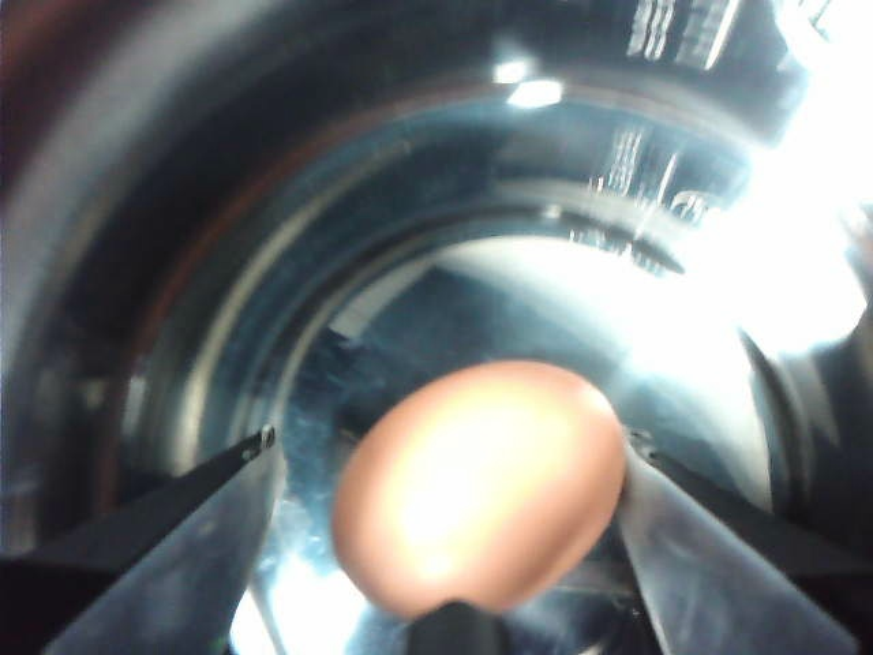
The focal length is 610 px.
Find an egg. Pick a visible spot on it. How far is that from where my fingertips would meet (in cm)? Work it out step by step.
Where the fingertips would meet: at (446, 444), depth ~ 13.4 cm
Egg: at (479, 485), depth ~ 9.8 cm
Ahead = object depth - fingertip depth = 9.8 - 13.4 = -3.6 cm
Right of the fingertips ~ 0.5 cm
Down from the fingertips ~ -0.1 cm
Total distance = sqrt(ahead**2 + right**2 + down**2) = sqrt((-3.6)**2 + 0.5**2 + (-0.1)**2) = 3.6 cm
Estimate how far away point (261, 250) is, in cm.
15.6
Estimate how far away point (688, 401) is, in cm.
16.1
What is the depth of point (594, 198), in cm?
16.1
